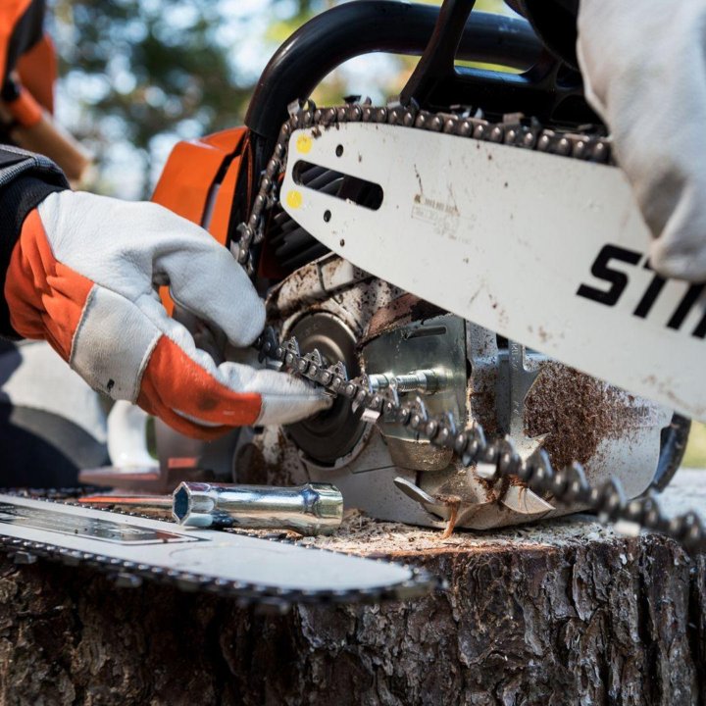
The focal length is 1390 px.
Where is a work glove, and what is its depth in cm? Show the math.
Position in the image: (128, 321)
Edge pixels: (25, 224), (302, 418)
Apparent span = √((302 − 25)² + (418 − 224)²) = 338 px
Actual span ≈ 17.5 cm
Distance = focal length × actual span ÷ apparent span = 1390 × 17.5 ÷ 338 = 72.0 cm
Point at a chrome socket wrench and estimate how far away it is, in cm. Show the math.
Position in the image: (259, 507)
Edge pixels: (173, 505), (341, 509)
Apparent span = √((341 − 173)² + (509 − 505)²) = 168 px
Actual span ≈ 8.5 cm
Distance = focal length × actual span ÷ apparent span = 1390 × 8.5 ÷ 168 = 70.3 cm
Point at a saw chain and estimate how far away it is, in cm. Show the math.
Position in the image: (416, 411)
Edge pixels: (306, 105), (686, 548)
Apparent span = √((686 − 306)² + (548 − 105)²) = 584 px
Actual span ≈ 27.4 cm
Distance = focal length × actual span ÷ apparent span = 1390 × 27.4 ÷ 584 = 65.2 cm
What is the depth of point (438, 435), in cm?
66.7
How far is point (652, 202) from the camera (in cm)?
57.0
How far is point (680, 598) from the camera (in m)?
0.736
